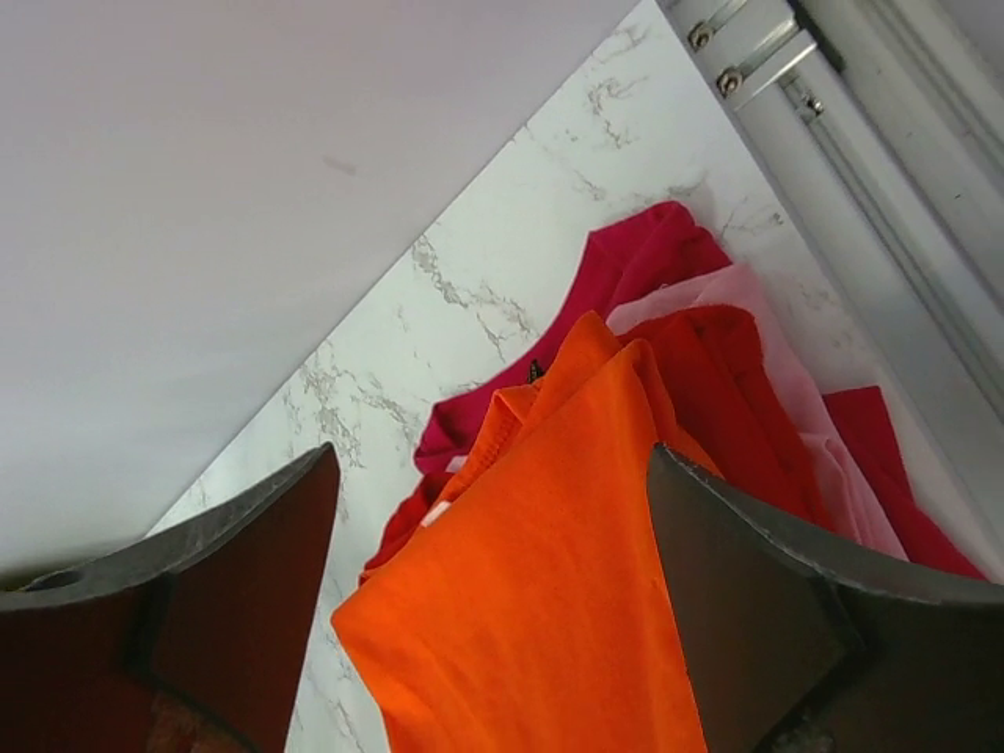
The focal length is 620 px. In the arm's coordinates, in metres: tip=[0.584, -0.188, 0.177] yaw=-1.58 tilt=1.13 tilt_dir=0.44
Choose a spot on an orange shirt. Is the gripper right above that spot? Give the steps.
Orange shirt: at (549, 612)
Spot straight below the gripper: (629, 454)
Gap right in the picture ≈ -0.042 m
Gap up in the picture ≈ -0.060 m
Picture right, in the arm's axes = (cos(yaw), sin(yaw)) = (cos(-1.58), sin(-1.58)) = (-0.009, -1.000)
Picture up, in the arm's axes = (-sin(yaw), cos(yaw)) = (1.000, -0.009)
Move = gap right · picture right + gap up · picture up = -0.042 · (-0.009, -1.000) + (-0.060) · (1.000, -0.009) = (-0.060, 0.043) m
New position = tip + move = (0.584, -0.188) + (-0.060, 0.043) = (0.524, -0.145) m
Distance to move = √((-0.060)² + 0.043²) = 0.074 m
Lined up (within 0.02 m)? 0.074 ≥ 0.02, so no
